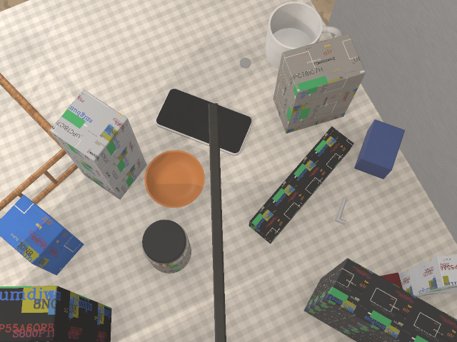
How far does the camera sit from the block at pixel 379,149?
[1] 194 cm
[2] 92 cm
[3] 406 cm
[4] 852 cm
2
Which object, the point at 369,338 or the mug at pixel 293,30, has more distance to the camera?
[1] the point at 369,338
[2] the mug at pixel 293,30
2
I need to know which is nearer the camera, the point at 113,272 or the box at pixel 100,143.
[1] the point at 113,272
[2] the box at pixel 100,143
2
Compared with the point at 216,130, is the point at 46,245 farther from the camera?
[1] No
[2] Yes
2
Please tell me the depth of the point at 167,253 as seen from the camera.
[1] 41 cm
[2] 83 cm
2
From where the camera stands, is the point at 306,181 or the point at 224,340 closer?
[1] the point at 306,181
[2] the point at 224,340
2
